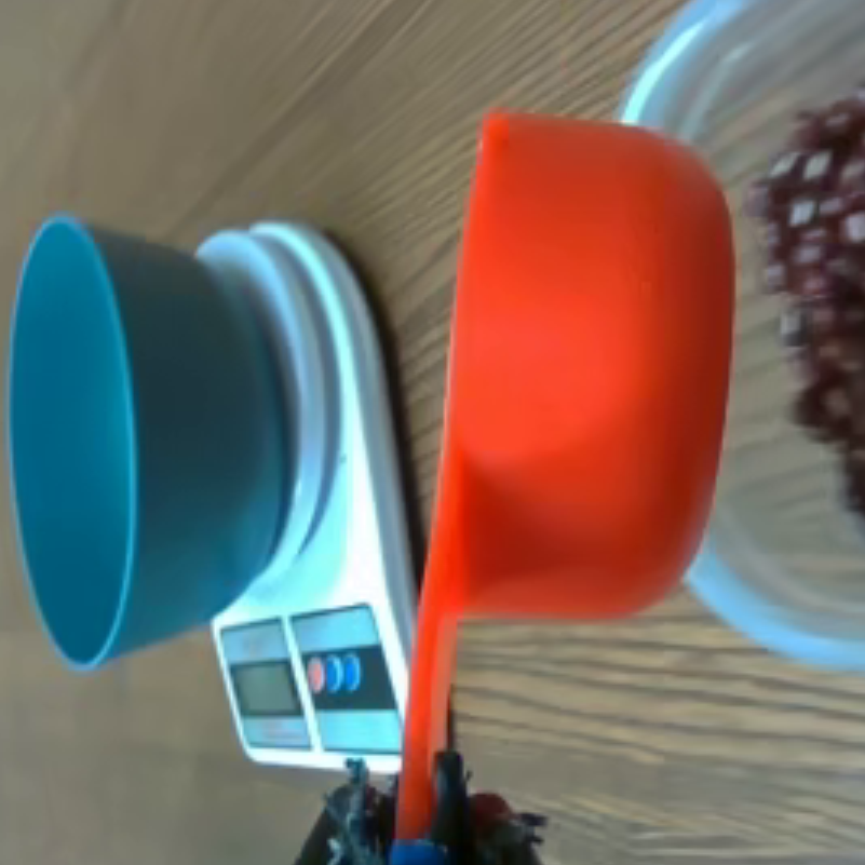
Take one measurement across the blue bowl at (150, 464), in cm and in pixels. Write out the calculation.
Physical size ≈ 13.5 cm
Edge pixels: (131, 238), (164, 635)
Size in the image = √((164 − 131)² + (635 − 238)²) = 398 px
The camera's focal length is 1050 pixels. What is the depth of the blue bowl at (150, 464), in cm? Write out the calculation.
Distance from the camera = focal length × physical size / size in the image = 1050 × 13.5 / 398 = 35.6 cm
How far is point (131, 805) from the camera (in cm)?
66.4
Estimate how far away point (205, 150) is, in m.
0.530
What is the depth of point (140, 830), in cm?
65.4
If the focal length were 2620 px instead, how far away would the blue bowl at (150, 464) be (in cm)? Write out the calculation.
Distance from the camera = focal length × physical size / size in the image = 2620 × 13.5 / 398 = 88.9 cm
